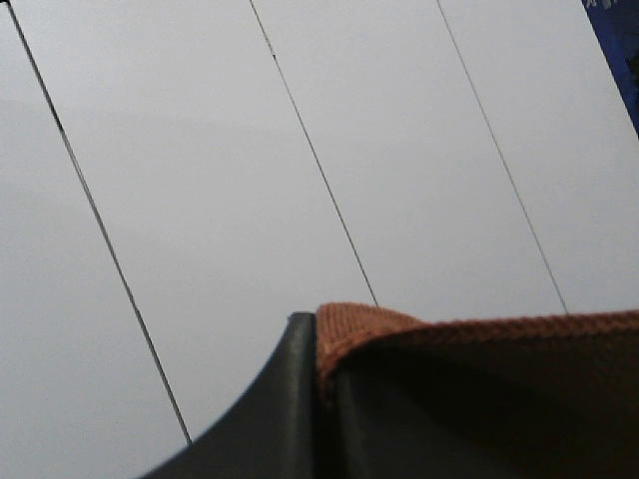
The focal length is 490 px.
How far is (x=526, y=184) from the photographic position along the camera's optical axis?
94.5cm

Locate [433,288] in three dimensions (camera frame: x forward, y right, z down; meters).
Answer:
(0.872, 0.205, 0.126)

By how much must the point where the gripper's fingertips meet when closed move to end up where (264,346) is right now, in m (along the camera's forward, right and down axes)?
(0.643, -0.083, 0.168)

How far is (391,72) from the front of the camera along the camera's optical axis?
87.7 cm

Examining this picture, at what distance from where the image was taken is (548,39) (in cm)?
98.8

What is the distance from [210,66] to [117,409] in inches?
20.23

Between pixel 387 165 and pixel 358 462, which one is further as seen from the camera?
pixel 387 165

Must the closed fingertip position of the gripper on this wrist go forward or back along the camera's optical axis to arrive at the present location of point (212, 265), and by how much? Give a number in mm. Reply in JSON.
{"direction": "forward", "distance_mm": 621}

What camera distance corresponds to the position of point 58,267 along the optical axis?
0.668 metres

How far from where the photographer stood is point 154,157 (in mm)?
727

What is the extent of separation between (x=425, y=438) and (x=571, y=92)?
108.8 centimetres

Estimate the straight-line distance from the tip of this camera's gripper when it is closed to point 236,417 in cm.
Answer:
4.8

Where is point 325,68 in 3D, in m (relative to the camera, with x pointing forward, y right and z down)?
(0.837, 0.014, -0.253)

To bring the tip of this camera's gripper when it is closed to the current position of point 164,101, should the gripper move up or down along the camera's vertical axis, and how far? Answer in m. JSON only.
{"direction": "up", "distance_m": 0.206}

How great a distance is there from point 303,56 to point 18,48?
413 millimetres

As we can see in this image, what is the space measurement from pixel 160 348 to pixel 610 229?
2.879 ft

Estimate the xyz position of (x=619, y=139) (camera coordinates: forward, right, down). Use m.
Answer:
(1.025, 0.621, -0.162)

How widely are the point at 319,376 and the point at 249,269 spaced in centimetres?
68.3

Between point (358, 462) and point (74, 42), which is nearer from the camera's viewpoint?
point (358, 462)

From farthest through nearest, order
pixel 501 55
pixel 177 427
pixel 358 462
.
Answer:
pixel 501 55
pixel 177 427
pixel 358 462

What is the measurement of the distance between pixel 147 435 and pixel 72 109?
1.524 ft

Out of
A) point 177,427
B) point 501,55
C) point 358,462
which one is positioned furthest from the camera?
point 501,55

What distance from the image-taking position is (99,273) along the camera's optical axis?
0.683 m

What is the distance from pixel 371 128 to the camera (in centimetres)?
85.6

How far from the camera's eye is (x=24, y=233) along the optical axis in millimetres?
659

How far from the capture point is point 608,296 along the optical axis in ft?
3.221
